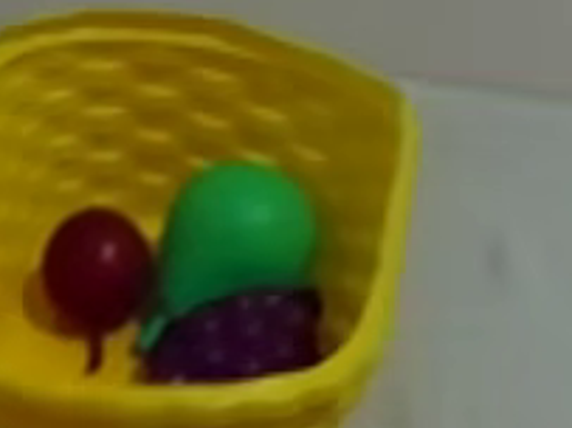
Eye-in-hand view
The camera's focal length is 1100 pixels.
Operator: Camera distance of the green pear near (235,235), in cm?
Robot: 43.7
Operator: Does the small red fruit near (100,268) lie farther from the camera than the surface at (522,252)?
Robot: no
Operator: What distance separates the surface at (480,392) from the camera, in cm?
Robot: 45.5
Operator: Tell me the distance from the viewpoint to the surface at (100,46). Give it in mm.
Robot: 465
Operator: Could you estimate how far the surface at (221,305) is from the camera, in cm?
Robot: 39.9
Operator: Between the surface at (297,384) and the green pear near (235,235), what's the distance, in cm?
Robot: 14.2
